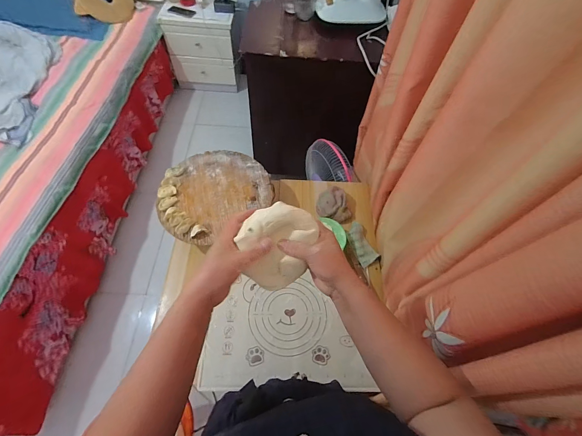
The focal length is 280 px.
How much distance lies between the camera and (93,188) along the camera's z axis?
126.9 centimetres

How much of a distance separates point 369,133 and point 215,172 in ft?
1.90

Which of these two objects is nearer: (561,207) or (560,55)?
(561,207)

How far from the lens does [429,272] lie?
55.6cm

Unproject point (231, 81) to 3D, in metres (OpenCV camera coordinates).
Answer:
(-0.450, -1.028, 2.103)

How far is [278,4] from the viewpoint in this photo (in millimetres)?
1170

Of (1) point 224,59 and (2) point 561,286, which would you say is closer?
(2) point 561,286

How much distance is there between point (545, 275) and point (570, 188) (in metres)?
0.10

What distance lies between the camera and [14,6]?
159.2cm

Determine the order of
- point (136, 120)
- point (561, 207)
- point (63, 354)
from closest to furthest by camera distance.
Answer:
point (561, 207) → point (63, 354) → point (136, 120)

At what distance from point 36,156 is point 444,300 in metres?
1.50

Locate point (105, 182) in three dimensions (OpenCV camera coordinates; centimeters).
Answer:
(-89.0, -17.1, 133.7)

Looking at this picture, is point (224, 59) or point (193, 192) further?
point (224, 59)

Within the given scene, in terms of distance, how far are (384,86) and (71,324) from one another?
1.53 meters

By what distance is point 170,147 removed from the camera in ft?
6.06

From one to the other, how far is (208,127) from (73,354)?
1462 millimetres

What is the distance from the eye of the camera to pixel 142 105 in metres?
1.64

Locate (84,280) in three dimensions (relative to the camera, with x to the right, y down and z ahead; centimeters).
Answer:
(-92.0, 28.1, 124.2)

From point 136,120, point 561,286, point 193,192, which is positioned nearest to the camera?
point 561,286

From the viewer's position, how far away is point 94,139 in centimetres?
126.3

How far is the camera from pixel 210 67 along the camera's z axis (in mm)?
2024

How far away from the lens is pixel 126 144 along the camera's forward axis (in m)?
1.51

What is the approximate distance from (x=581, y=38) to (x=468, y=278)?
0.32 meters
